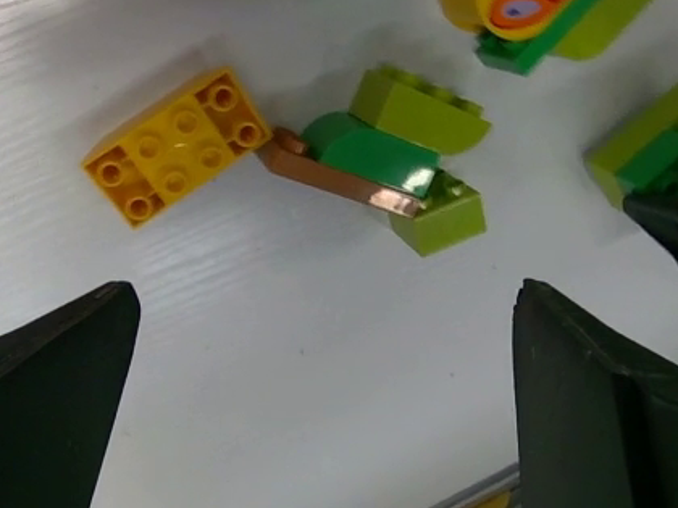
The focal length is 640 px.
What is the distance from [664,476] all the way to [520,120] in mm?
243

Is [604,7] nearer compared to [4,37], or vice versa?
[4,37]

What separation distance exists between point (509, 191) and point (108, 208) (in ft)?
0.602

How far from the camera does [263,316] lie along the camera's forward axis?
29.1cm

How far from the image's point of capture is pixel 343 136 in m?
0.236

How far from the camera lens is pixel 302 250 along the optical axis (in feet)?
0.932

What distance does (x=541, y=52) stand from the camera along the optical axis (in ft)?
0.816

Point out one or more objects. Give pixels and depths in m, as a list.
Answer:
- orange-yellow brick [178,147]: 0.226 m

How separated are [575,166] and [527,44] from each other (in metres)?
0.090

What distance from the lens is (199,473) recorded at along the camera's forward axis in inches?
12.38

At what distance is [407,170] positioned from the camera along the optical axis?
24.9 centimetres

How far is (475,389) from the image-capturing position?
0.353 m

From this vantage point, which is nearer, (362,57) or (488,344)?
(362,57)

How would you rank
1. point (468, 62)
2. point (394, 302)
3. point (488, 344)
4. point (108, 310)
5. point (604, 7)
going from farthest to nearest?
1. point (488, 344)
2. point (394, 302)
3. point (468, 62)
4. point (604, 7)
5. point (108, 310)

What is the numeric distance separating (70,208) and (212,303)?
0.238ft

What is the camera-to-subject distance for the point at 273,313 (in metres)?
0.292

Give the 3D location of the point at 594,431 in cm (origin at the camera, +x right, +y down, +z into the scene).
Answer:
(3.7, 2.5, 9.2)

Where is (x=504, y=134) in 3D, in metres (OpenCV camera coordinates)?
(0.077, -0.055, 0.294)
